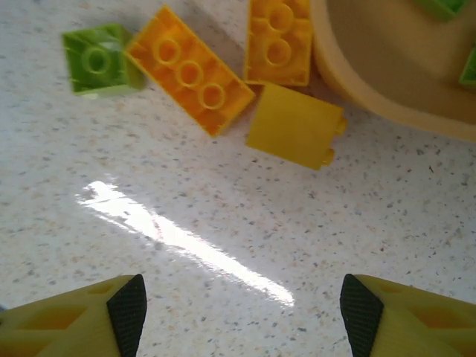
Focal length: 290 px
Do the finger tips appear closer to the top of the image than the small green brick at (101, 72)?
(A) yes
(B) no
(B)
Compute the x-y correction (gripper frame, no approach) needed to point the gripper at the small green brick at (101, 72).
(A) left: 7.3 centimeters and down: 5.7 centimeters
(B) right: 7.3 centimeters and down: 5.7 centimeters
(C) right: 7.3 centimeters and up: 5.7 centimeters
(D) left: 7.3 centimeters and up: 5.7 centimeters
(D)
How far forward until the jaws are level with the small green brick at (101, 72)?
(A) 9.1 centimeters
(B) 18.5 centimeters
(A)
